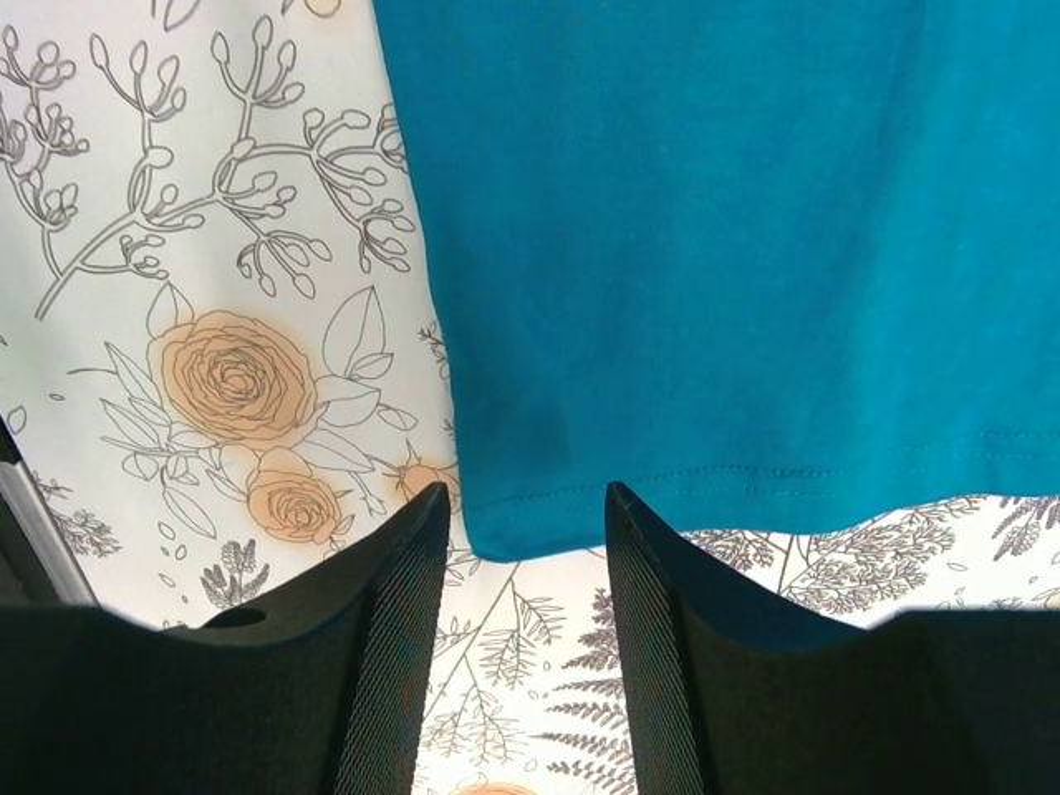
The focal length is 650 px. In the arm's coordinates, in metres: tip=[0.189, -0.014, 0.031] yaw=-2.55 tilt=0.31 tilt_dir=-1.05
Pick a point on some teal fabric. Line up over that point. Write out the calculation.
Teal fabric: pixel (741, 236)
Where the gripper would land: (523, 433)
Gap right in the image ≈ 0.047 m
Gap up in the image ≈ 0.052 m
Image right, in the arm's axes = (cos(yaw), sin(yaw)) = (cos(-2.55), sin(-2.55)) = (-0.830, -0.558)
Image up, in the arm's axes = (-sin(yaw), cos(yaw)) = (0.558, -0.830)
Move = gap right · image right + gap up · image up = 0.047 · (-0.830, -0.558) + 0.052 · (0.558, -0.830) = (-0.010, -0.069) m
Target = tip + move = (0.189, -0.014) + (-0.010, -0.069) = (0.179, -0.083) m
Distance to move = √((-0.010)² + (-0.069)²) = 0.070 m
Lined up already (within 0.02 m)? 0.070 ≥ 0.02, so no
